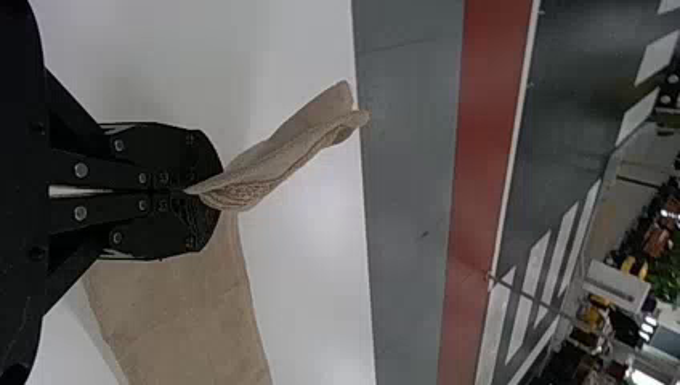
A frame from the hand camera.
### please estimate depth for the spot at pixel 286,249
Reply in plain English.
Maybe 0.51 metres.

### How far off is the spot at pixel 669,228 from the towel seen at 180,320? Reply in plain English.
roughly 11.65 metres

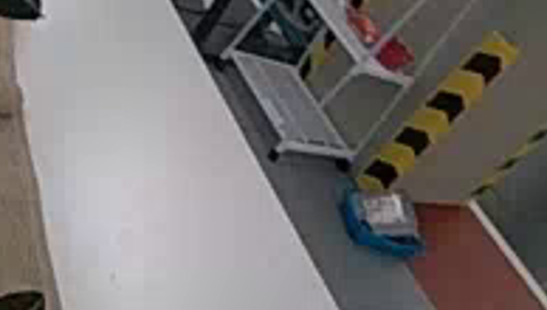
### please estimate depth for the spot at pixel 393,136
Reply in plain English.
Maybe 2.40 metres.

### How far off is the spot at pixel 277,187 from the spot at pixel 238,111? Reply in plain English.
roughly 0.39 metres

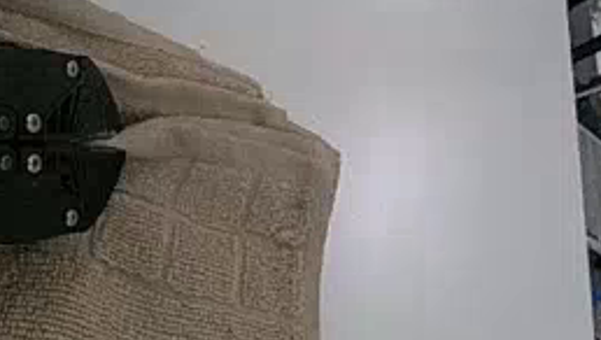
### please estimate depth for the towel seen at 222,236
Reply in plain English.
Maybe 0.23 metres.

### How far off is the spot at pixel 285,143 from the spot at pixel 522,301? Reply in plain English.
roughly 0.22 metres

